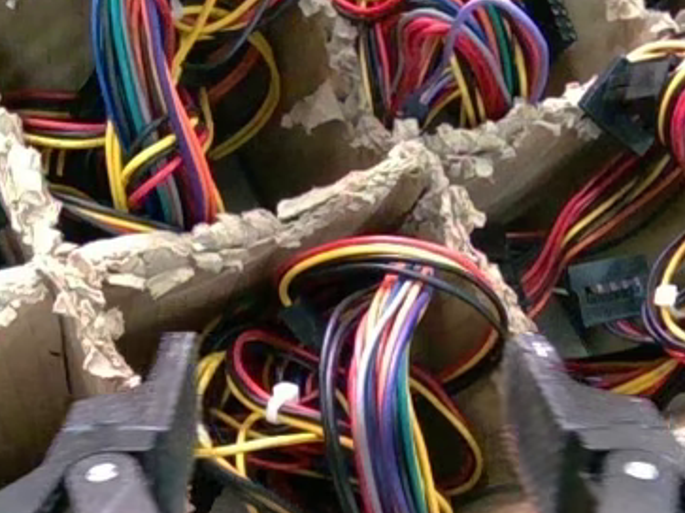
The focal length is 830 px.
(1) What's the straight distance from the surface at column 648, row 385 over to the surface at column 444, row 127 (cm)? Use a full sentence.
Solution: The surface at column 444, row 127 lies at a distance from the surface at column 648, row 385 of about 8.1 centimeters.
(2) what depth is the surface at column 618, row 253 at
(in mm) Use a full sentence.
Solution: The distance from the camera to the surface at column 618, row 253 is 233 millimeters.
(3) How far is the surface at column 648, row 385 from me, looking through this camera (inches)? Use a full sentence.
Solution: In camera coordinates, the surface at column 648, row 385 has a depth of 8.1 inches.
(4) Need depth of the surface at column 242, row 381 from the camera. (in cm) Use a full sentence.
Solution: The range from the camera to the surface at column 242, row 381 is 19.5 centimeters.
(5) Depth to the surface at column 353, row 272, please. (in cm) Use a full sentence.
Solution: The z-distance from the camera to the surface at column 353, row 272 is 19.4 centimeters.
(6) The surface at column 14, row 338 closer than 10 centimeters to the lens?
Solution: no
